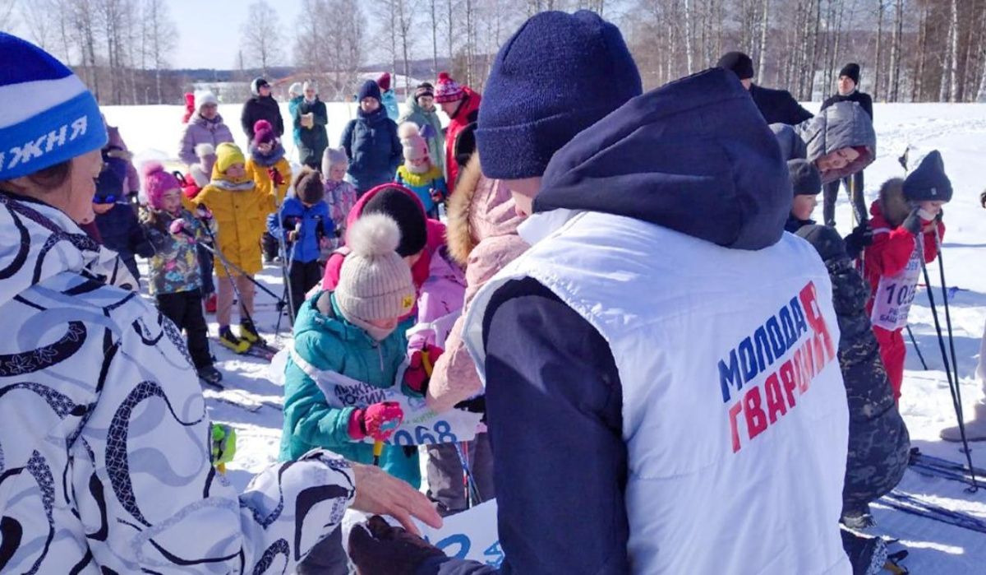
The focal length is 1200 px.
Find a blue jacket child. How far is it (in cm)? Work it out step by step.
Pixel: (353, 354)
Edge pixels: (337, 452), (375, 215)
Size in pixels = sqrt((375 - 337)**2 + (452 - 215)**2) = 240 px
Physical size ~ 50.7 cm
Distance from the camera = focal length * physical size / size in pixels = 1200 * 50.7 / 240 = 253.5 cm
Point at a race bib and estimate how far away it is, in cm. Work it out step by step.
Pixel: (412, 408)
Edge pixels: (292, 359), (473, 438)
Size in pixels = sqrt((473 - 292)**2 + (438 - 359)**2) = 197 px
Physical size ~ 42.9 cm
Distance from the camera = focal length * physical size / size in pixels = 1200 * 42.9 / 197 = 261.3 cm
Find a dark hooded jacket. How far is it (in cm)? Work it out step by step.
Pixel: (861, 382)
Edge pixels: (833, 229), (882, 494)
Size in pixels = sqrt((882 - 833)**2 + (494 - 229)**2) = 269 px
Physical size ~ 63.7 cm
Distance from the camera = focal length * physical size / size in pixels = 1200 * 63.7 / 269 = 284.2 cm
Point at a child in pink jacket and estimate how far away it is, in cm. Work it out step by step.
Pixel: (454, 365)
Edge pixels: (449, 514), (478, 158)
Size in pixels = sqrt((478 - 449)**2 + (514 - 158)**2) = 357 px
Physical size ~ 75.4 cm
Distance from the camera = focal length * physical size / size in pixels = 1200 * 75.4 / 357 = 253.4 cm
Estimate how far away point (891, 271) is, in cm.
364.9
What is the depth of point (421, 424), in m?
2.614
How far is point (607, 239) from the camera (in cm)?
147.9
